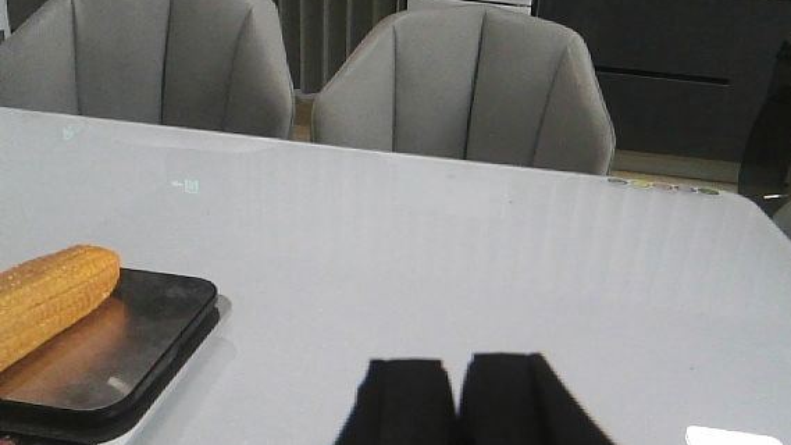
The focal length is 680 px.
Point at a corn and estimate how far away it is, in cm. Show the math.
Location: (50, 289)
Edge pixels: (26, 261), (68, 326)
Size in pixels = √((68 - 26)² + (326 - 261)²) = 77 px
Real size ≈ 4.5 cm
Distance = focal length · real size / size in pixels = 680 · 4.5 / 77 = 39.7 cm
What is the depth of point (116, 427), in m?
0.343
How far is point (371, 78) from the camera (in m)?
1.132
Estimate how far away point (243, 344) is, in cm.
46.4
